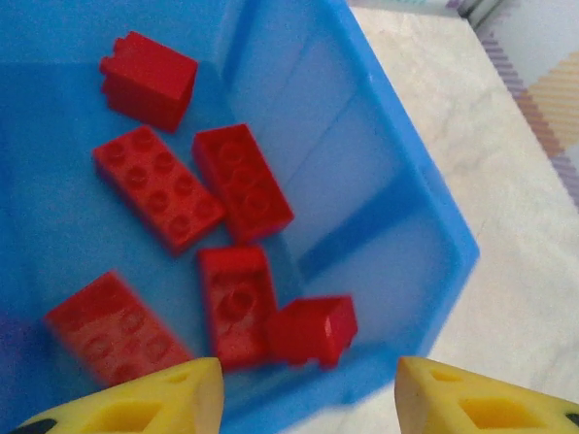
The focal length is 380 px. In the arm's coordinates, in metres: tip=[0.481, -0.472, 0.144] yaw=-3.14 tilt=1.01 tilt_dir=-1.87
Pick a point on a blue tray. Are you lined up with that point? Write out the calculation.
Blue tray: pixel (427, 223)
Going straight down, the gripper lands at: (210, 406)
Offset right in the picture ≈ 0.047 m
Offset up in the picture ≈ 0.054 m
Picture right, in the arm's axes = (cos(yaw), sin(yaw)) = (cos(-3.14), sin(-3.14)) = (-1.000, -0.002)
Picture up, in the arm's axes = (-sin(yaw), cos(yaw)) = (0.002, -1.000)
Move = offset right × picture right + offset up × picture up = 0.047 × (-1.000, -0.002) + 0.054 × (0.002, -1.000) = (-0.047, -0.054) m
New position = tip + move = (0.481, -0.472) + (-0.047, -0.054) = (0.434, -0.526) m
Distance to move = √((-0.047)² + (-0.054)²) = 0.072 m
Lined up (within 0.02 m)? 0.072 ≥ 0.02, so no
